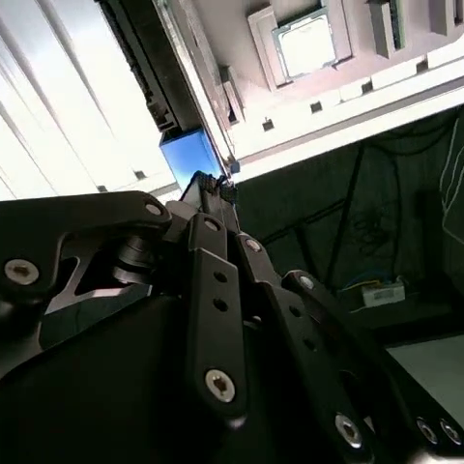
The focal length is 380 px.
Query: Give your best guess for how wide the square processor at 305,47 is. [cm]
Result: Around 4 cm, I'd say.
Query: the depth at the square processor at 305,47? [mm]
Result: That's 261 mm.
